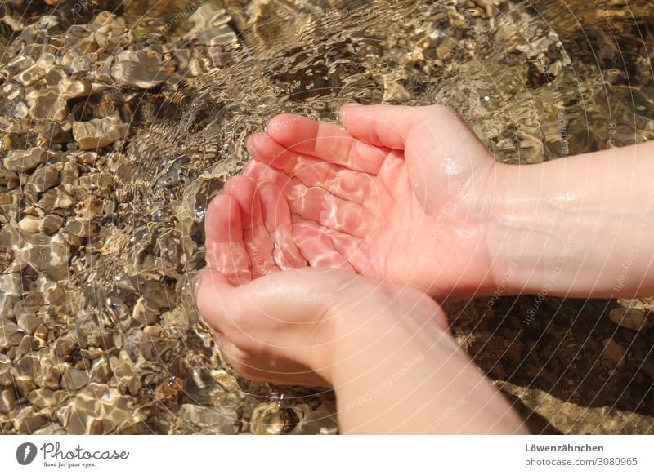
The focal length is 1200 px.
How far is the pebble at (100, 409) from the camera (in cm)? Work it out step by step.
Endpoints: (58, 410), (133, 410)
True size ≈ 3.4 cm
Apparent size = 133 - 58 = 75 px
Distance from the camera = focal length * true size / apparent size = 1200 * 3.4 / 75 = 54.4 cm
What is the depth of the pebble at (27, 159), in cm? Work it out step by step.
Endpoints: (3, 162), (47, 155)
True size ≈ 2.1 cm
Apparent size = sqrt((47 - 3)^2 + (162 - 155)^2) = 45 px
Distance from the camera = focal length * true size / apparent size = 1200 * 2.1 / 45 = 56.0 cm
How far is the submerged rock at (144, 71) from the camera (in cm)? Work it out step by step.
Endpoints: (111, 72), (171, 73)
True size ≈ 3.0 cm
Apparent size = sqrt((171 - 111)^2 + (73 - 72)^2) = 60 px
Distance from the camera = focal length * true size / apparent size = 1200 * 3.0 / 60 = 60.0 cm
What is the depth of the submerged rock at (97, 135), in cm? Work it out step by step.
Endpoints: (73, 137), (129, 128)
True size ≈ 2.7 cm
Apparent size = sqrt((129 - 73)^2 + (137 - 128)^2) = 57 px
Distance from the camera = focal length * true size / apparent size = 1200 * 2.7 / 57 = 56.8 cm
